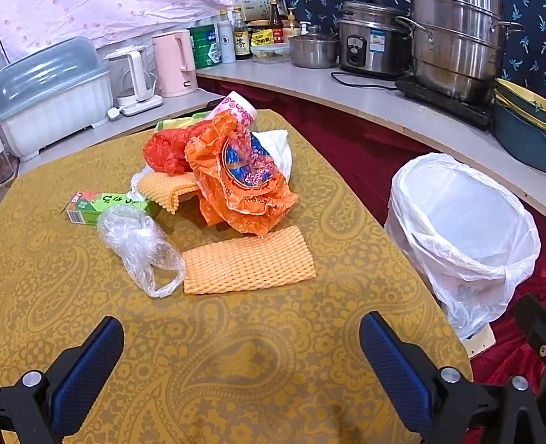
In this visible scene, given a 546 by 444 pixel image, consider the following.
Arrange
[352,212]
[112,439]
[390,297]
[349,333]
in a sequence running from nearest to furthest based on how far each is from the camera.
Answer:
1. [112,439]
2. [349,333]
3. [390,297]
4. [352,212]

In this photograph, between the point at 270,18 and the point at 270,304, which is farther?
the point at 270,18

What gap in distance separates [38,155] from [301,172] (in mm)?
798

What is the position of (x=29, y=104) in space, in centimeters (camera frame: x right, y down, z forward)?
(-67.0, -34.4, 54.9)

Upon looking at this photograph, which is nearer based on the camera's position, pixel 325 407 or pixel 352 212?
pixel 325 407

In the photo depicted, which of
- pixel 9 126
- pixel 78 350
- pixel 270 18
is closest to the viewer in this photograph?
pixel 78 350

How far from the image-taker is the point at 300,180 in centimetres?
42.6

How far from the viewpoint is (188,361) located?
222mm

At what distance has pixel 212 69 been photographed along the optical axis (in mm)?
996

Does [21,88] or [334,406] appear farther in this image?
[21,88]

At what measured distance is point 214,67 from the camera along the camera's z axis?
1034mm

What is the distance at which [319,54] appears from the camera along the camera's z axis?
898mm

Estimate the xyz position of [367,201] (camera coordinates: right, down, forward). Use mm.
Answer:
(278, -61, 818)

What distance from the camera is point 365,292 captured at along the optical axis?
275 millimetres

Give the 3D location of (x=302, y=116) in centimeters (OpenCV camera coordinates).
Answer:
(9.4, -31.7, 83.1)

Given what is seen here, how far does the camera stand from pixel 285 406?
7.63 inches

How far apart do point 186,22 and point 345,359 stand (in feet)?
4.247

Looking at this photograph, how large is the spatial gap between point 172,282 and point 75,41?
2.978 feet

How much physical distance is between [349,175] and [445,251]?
55.8 centimetres

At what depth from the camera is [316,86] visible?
734 mm

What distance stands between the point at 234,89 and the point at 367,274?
83.2 cm

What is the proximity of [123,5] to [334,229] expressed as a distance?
3.574 feet

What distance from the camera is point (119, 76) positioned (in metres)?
0.776
